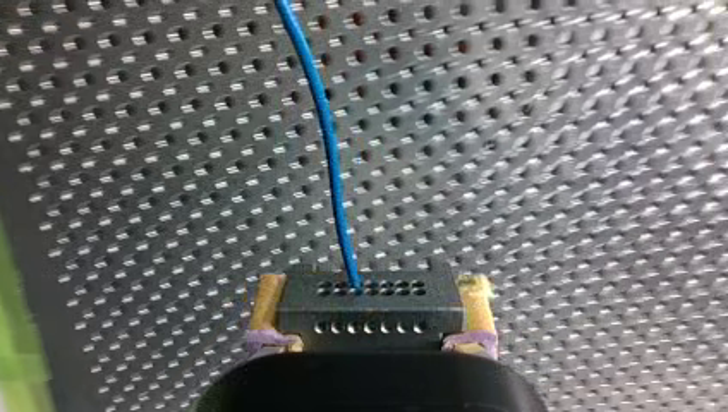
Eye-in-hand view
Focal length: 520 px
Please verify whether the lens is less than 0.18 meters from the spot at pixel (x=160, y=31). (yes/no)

no

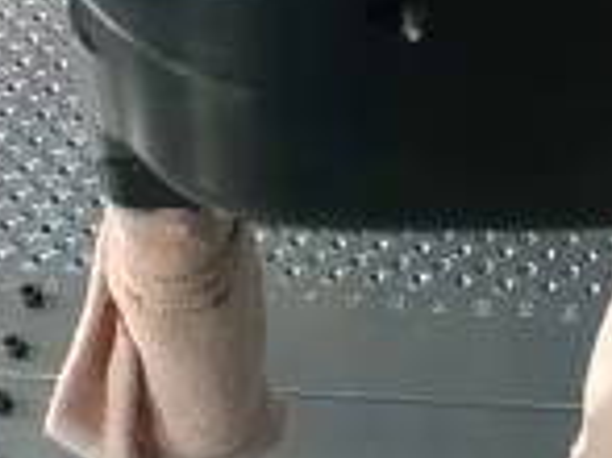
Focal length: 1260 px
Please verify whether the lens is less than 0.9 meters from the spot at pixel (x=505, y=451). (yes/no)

yes

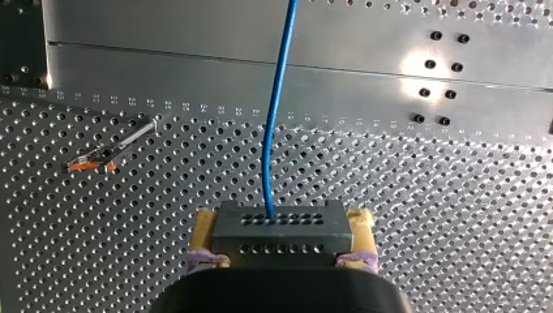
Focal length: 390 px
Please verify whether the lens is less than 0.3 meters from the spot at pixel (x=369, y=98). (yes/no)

no

